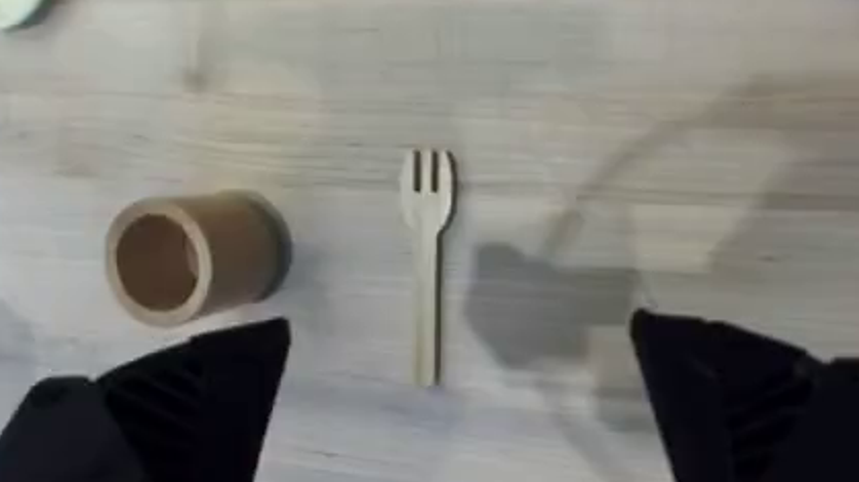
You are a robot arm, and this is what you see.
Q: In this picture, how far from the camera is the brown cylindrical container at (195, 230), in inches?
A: 13.2 in
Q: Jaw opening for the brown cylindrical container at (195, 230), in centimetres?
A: 5.3 cm
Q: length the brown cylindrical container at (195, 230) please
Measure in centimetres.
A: 8.4 cm
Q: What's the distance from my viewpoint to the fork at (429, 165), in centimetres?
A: 35.0 cm
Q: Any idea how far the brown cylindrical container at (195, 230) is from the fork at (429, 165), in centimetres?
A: 10.9 cm
